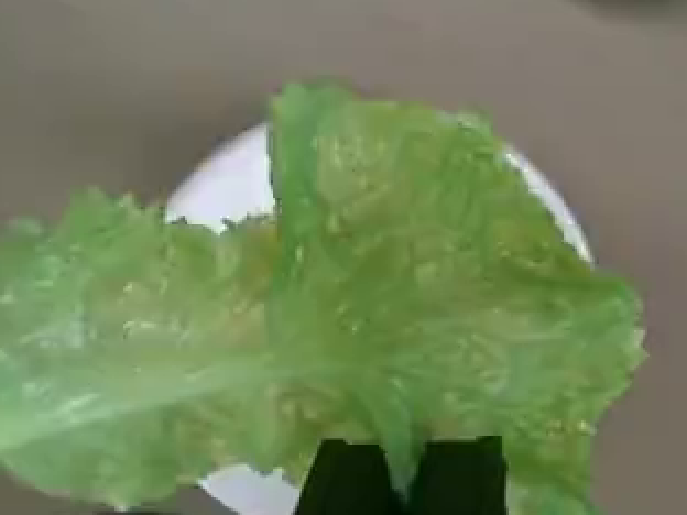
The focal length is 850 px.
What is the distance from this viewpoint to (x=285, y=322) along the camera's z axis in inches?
5.87

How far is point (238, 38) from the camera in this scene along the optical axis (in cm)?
32.9

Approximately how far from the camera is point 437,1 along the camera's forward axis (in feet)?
1.060

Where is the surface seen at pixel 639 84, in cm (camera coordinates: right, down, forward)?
(12.0, -7.0, 32.9)

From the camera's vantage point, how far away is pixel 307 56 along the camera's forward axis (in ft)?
1.083

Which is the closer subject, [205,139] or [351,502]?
[351,502]

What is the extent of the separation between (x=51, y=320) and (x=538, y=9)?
9.32 inches

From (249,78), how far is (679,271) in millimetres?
195

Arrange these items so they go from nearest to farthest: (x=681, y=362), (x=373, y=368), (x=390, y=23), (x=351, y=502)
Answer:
(x=351, y=502), (x=373, y=368), (x=390, y=23), (x=681, y=362)

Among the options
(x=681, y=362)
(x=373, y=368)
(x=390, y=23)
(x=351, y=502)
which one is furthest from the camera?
(x=681, y=362)

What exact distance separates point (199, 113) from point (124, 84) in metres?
0.029

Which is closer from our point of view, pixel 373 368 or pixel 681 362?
pixel 373 368

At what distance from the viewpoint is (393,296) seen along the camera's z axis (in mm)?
146

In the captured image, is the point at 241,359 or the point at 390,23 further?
the point at 390,23

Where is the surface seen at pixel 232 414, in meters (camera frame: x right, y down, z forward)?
(-0.019, 0.027, 0.154)

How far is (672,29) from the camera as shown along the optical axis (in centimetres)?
32.3

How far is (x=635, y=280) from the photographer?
1.153 feet

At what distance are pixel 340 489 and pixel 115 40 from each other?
248 mm

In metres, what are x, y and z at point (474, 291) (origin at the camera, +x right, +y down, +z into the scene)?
(0.023, 0.006, 0.144)

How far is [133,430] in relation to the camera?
0.508 ft

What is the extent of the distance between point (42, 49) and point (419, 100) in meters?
0.142

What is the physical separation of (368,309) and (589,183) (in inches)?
8.68

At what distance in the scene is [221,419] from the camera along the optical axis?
0.154 meters
